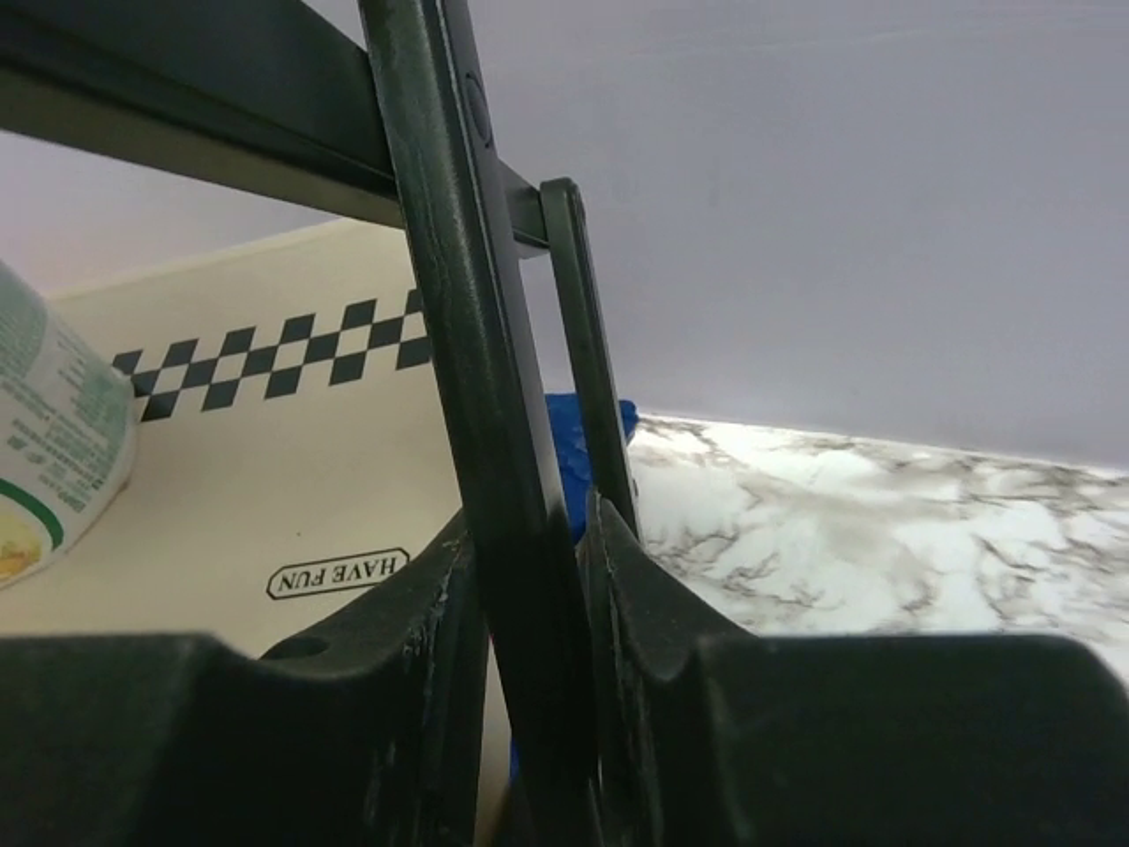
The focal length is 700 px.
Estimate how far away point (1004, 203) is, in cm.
29.0
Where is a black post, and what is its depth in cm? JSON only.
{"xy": [420, 43], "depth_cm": 8.7}
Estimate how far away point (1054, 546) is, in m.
0.356
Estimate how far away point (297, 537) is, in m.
0.190
